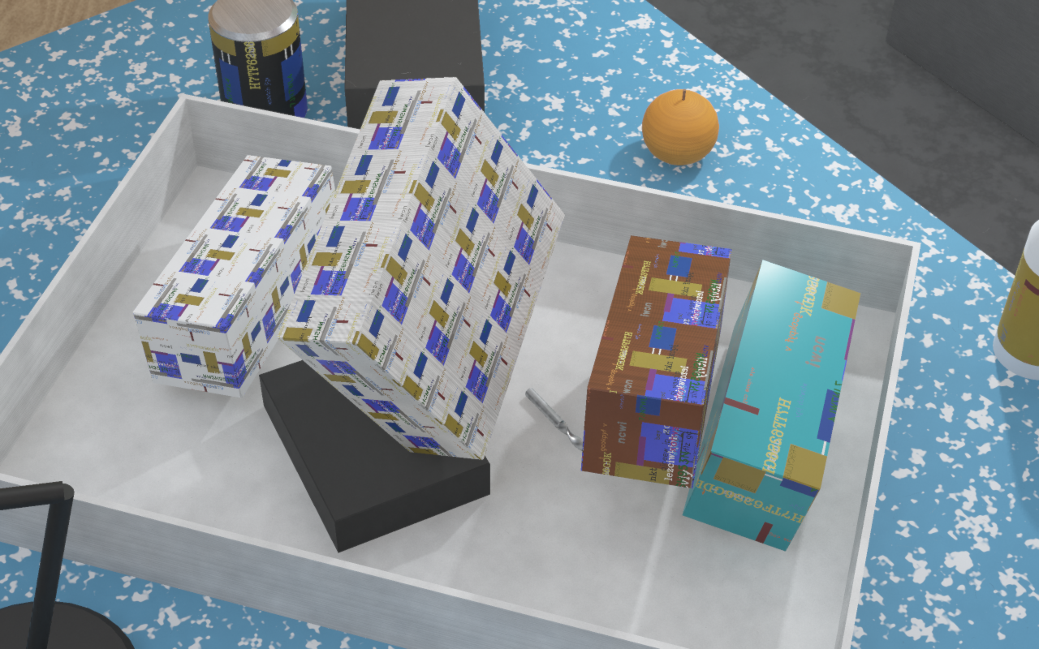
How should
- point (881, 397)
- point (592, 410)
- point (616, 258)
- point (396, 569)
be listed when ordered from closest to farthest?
point (592, 410)
point (396, 569)
point (881, 397)
point (616, 258)

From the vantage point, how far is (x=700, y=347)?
3.453ft

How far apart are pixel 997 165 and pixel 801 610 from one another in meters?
1.549

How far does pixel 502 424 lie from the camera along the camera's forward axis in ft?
3.850

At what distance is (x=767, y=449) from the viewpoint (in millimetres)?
1057

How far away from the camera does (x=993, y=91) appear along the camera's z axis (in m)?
2.507

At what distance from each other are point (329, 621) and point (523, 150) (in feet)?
1.638

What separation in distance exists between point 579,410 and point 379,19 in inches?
16.07

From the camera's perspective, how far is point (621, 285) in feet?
3.647

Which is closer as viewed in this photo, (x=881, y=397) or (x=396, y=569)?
(x=396, y=569)

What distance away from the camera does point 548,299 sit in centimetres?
126.1

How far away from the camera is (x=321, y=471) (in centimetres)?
109.6

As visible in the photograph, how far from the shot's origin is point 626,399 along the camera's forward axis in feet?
3.312

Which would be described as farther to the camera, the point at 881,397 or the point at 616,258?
the point at 616,258

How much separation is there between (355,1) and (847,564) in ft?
2.117

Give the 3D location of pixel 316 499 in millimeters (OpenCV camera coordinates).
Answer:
(-138, 120, 1101)

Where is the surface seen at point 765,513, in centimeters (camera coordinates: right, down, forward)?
(16.4, 12.6, 107.6)

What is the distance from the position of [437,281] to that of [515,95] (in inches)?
17.98

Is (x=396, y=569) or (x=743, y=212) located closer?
(x=396, y=569)

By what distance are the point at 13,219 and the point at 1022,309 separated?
0.799 metres

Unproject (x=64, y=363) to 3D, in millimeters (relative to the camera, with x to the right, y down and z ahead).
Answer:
(-340, 29, 1203)

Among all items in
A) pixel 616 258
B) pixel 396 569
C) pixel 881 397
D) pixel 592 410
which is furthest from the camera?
pixel 616 258

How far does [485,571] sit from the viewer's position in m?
1.085
